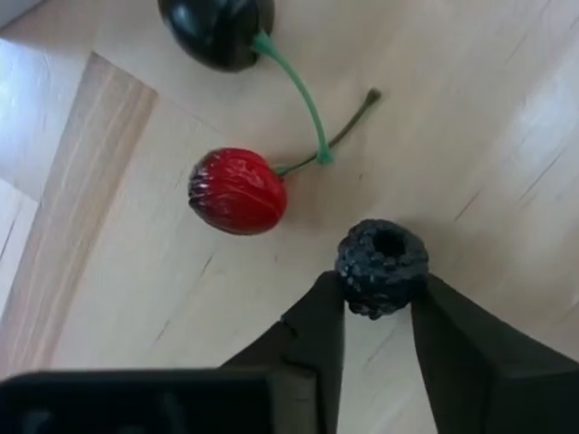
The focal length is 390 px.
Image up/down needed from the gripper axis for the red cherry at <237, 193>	up
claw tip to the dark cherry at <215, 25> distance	7.8 cm
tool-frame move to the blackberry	right by 0.0 cm, up by 1.2 cm, back by 0.8 cm
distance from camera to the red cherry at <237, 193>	10.1 cm
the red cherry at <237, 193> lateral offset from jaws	left by 3.7 cm
